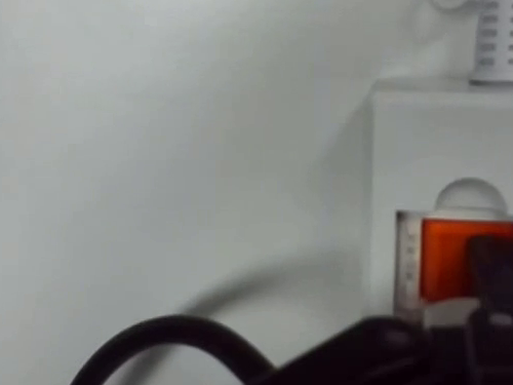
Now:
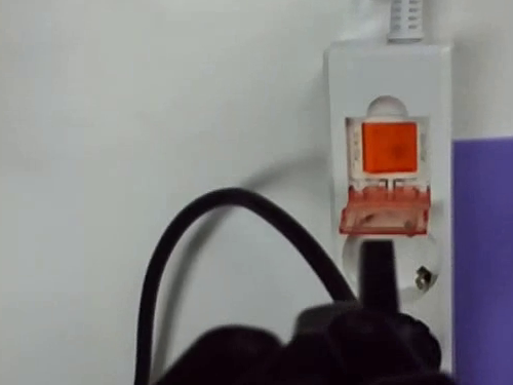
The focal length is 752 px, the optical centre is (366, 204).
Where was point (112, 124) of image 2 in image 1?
[28, 176]
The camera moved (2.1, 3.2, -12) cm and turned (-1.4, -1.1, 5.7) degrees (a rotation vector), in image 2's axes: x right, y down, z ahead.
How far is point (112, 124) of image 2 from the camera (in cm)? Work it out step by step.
Same point in image 1: (28, 176)
Lens distortion: small
With the camera's turn undone = (28, 176) rotated by (1.4, 1.1, -5.7) degrees = (43, 191)
Disparity in x = 43 − 112 = -69 px
Pixels from centre = 43 − 366 = -323 px
Depth = (focal length × move right − pixels from centre × move ahead) / disparity = (752 × 2.1 − (-323) × (-12)) / (-69) = (1579.2 − 3876) / (-69) = -2296.8 / (-69) = 33.3 cm
